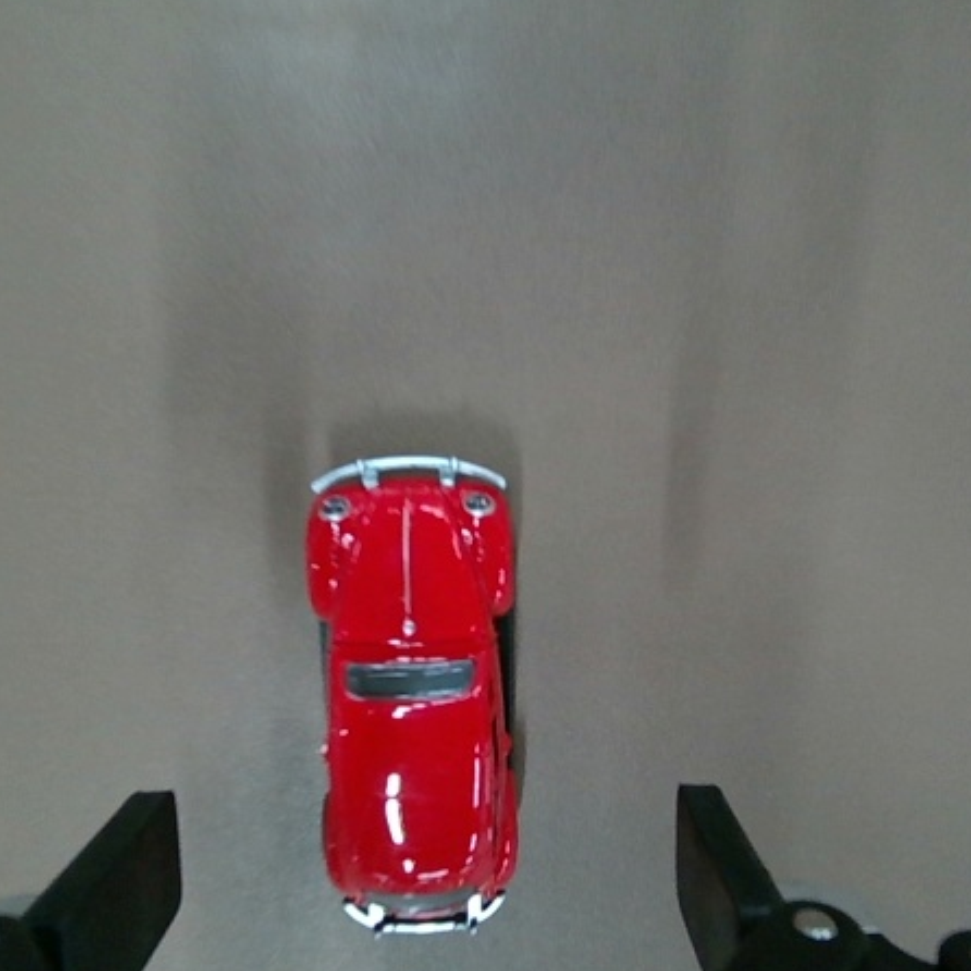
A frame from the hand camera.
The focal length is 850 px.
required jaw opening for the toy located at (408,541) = 3.7 centimeters
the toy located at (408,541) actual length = 11.2 centimeters
